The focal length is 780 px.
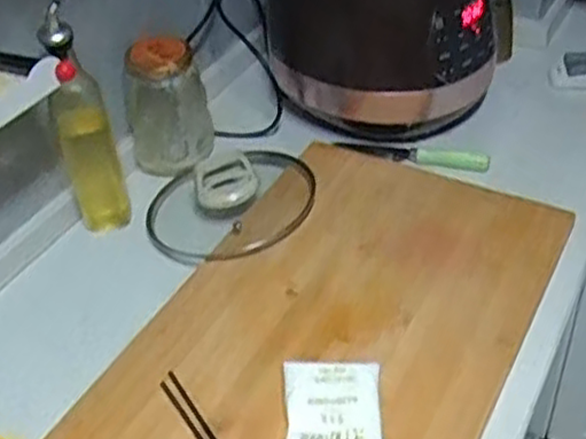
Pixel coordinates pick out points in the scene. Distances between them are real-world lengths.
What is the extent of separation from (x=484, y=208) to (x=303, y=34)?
0.332m

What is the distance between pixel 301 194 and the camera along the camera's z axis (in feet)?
3.211

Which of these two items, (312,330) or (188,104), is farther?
(188,104)

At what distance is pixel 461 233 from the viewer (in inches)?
35.23

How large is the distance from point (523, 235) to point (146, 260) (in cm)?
43.8

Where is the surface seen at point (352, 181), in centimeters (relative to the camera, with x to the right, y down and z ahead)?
(7.5, -4.7, 97.4)

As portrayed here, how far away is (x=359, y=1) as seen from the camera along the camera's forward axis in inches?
38.16

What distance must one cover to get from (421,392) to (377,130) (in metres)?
0.412

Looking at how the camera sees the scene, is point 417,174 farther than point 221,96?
No

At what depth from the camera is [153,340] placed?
2.599ft

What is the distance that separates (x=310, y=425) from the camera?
0.693m

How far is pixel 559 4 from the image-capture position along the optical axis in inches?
49.61

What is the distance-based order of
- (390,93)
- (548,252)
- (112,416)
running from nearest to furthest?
(112,416) < (548,252) < (390,93)

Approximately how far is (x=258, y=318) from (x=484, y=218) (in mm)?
297

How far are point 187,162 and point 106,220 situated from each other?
13.2cm

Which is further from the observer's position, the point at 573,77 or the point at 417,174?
the point at 573,77

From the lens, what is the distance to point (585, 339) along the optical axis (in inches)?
50.09

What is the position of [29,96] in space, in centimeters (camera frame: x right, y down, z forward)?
(-25.3, -11.8, 75.3)

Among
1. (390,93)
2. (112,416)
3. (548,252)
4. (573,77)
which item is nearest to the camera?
(112,416)

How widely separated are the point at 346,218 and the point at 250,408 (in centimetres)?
28.0

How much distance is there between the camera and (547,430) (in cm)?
144.8

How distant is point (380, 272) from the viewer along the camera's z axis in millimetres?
857

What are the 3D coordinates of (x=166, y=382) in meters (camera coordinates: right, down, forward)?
(-0.121, 0.156, 0.756)
